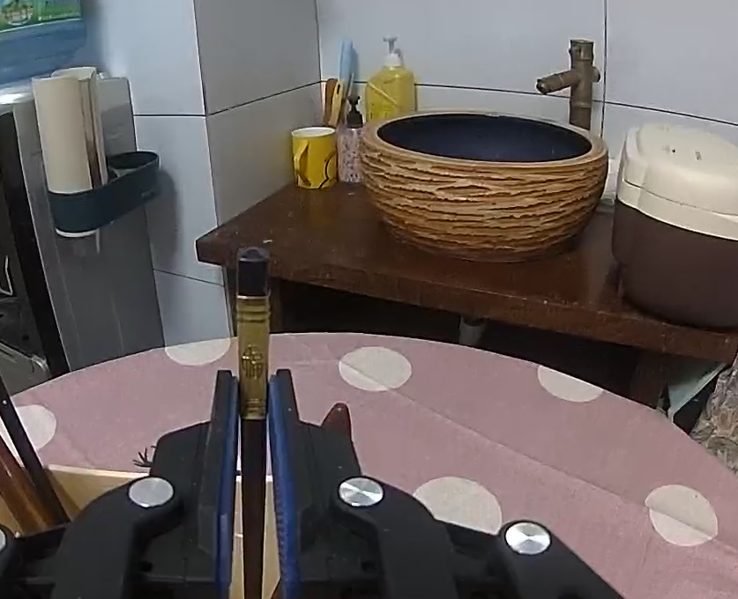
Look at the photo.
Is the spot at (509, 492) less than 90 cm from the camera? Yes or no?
Yes
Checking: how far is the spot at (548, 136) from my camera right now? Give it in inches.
Around 33.5 in.
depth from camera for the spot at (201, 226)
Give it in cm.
87.1 cm from the camera.
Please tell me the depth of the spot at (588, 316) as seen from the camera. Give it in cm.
About 61.9 cm from the camera.
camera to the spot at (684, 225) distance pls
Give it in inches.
Around 20.0 in.
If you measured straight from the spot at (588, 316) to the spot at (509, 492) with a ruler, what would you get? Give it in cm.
30.6 cm or so.
